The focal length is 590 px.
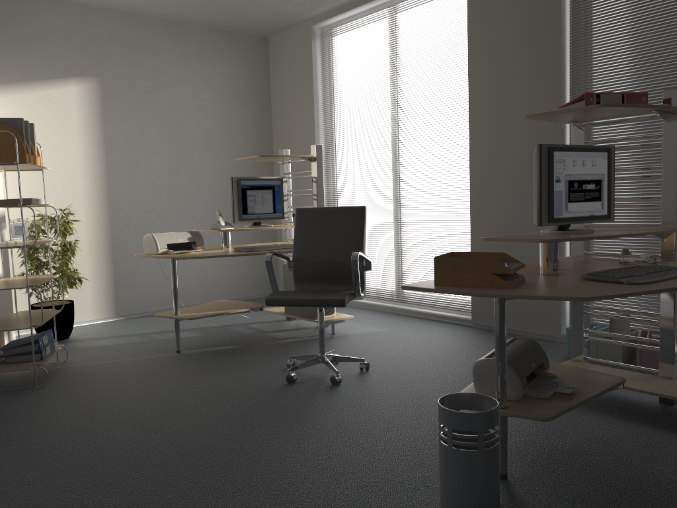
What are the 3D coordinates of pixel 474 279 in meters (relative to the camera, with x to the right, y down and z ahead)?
(0.52, 0.10, 2.25)

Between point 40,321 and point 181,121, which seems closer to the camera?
point 40,321

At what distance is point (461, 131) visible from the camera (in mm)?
4895

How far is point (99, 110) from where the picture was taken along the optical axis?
5577mm

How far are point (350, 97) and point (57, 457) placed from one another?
439cm

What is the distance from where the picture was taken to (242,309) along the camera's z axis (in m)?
4.51

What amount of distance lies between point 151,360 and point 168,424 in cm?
134

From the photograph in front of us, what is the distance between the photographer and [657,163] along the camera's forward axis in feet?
12.4

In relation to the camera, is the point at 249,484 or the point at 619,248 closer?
the point at 249,484

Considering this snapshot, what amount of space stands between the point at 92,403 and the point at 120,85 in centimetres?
353

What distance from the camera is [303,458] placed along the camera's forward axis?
248cm

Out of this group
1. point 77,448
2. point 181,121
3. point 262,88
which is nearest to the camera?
point 77,448

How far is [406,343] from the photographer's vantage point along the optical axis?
4.40 m

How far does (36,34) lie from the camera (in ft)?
17.0

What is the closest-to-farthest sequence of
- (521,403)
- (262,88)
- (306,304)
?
1. (521,403)
2. (306,304)
3. (262,88)

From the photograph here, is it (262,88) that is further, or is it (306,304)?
(262,88)

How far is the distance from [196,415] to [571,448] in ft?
5.95

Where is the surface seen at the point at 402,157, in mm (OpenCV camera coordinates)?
(609, -924, 5595)

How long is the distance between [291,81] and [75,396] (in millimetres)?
4259

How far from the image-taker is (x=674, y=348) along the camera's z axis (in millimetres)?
2917

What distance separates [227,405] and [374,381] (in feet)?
2.89

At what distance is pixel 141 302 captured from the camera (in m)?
5.93

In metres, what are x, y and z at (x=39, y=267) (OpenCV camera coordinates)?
(-2.43, 0.11, 4.77)
